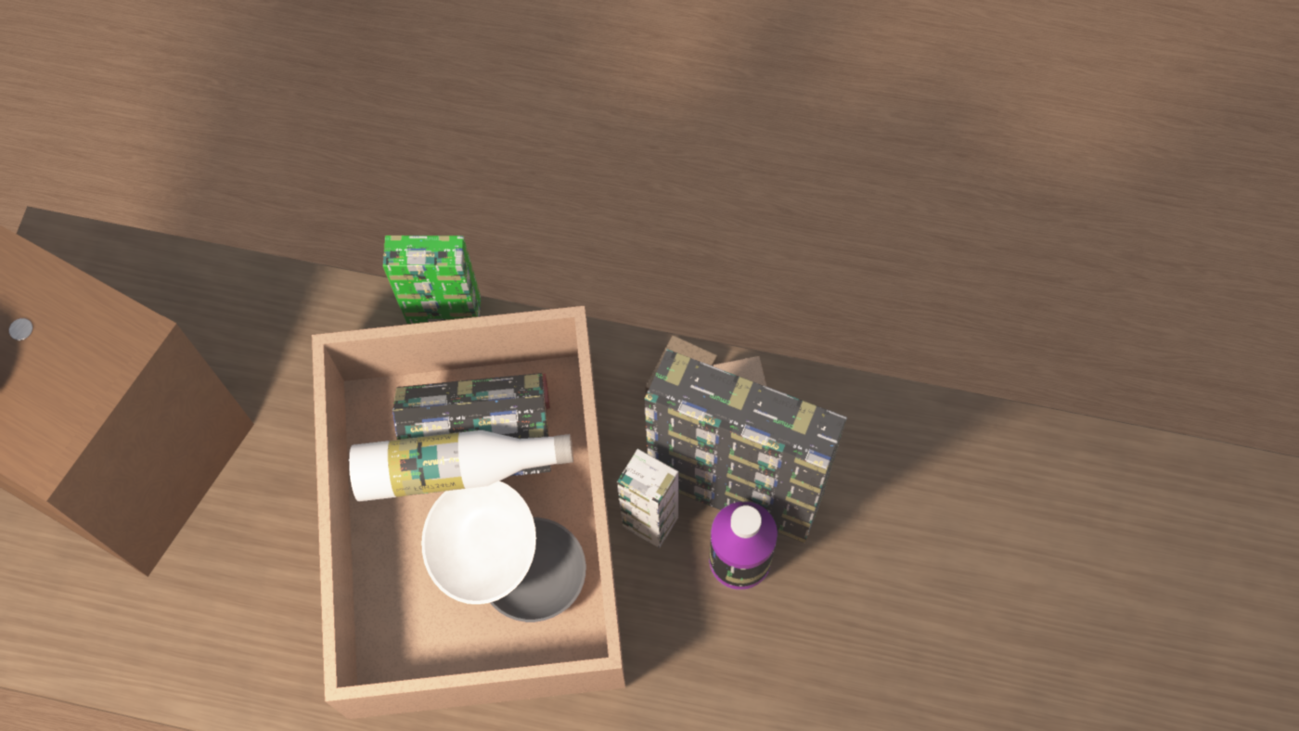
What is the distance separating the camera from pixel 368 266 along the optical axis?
9.003 ft

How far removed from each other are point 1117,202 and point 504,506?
4.878ft

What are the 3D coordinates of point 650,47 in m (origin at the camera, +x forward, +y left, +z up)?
(2.891, -0.003, 0.578)

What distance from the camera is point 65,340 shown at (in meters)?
1.542

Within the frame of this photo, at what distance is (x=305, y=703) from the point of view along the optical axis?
1717mm

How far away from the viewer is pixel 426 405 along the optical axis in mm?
1697

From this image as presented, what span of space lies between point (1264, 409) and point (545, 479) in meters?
1.404

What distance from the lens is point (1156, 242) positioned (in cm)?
273.6

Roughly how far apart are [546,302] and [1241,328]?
1.175m

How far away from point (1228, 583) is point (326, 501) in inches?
38.78

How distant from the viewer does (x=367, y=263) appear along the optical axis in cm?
274.6

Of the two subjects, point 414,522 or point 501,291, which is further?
point 501,291

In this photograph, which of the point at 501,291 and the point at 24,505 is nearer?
the point at 24,505

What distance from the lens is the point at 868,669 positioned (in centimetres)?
172.0

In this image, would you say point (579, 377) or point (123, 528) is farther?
point (579, 377)

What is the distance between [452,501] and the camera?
173.5 centimetres

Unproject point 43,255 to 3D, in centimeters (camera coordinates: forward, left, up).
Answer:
(157.6, 60.1, 10.9)
